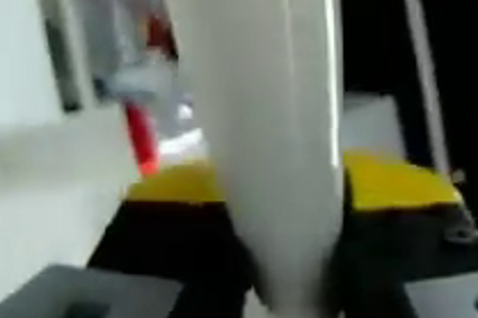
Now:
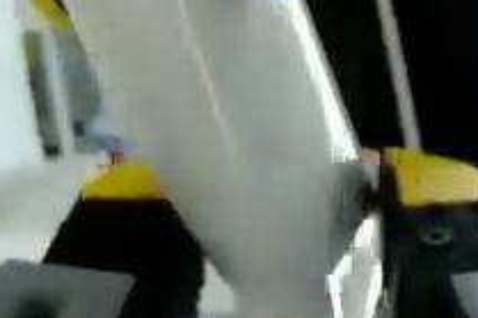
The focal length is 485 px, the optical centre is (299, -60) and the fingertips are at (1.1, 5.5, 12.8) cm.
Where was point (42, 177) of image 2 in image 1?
[59, 131]
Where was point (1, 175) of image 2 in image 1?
[16, 132]
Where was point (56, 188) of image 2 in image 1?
[72, 141]
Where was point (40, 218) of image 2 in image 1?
[55, 173]
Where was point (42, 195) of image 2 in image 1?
[58, 149]
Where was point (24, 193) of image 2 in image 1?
[39, 147]
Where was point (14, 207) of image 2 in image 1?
[31, 161]
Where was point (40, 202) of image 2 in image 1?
[55, 156]
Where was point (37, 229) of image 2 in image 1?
[53, 186]
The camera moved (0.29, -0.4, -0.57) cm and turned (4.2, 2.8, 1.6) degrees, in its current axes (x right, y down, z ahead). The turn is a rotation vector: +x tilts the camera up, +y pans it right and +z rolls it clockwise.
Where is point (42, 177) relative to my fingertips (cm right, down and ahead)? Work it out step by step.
In image 1: (59, 131)
Lens distortion: too large to triangulate
Estimated depth ≈ 19.2 cm
Right of the camera ≈ -12.6 cm
Down from the camera ≈ 11.6 cm
From the fingertips = (right, down, depth) - fingertips = (-12.6, 11.6, 19.2) - (1.1, 5.5, 12.8) = (-13.7, 6.1, 6.4) cm
Between the fingers? no
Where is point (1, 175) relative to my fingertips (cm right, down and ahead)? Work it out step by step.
In image 1: (16, 132)
Lens distortion: too large to triangulate
Estimated depth ≈ 18.5 cm
Right of the camera ≈ -14.7 cm
Down from the camera ≈ 11.6 cm
From the fingertips = (right, down, depth) - fingertips = (-14.7, 11.6, 18.5) - (1.1, 5.5, 12.8) = (-15.8, 6.1, 5.7) cm
Between the fingers? no
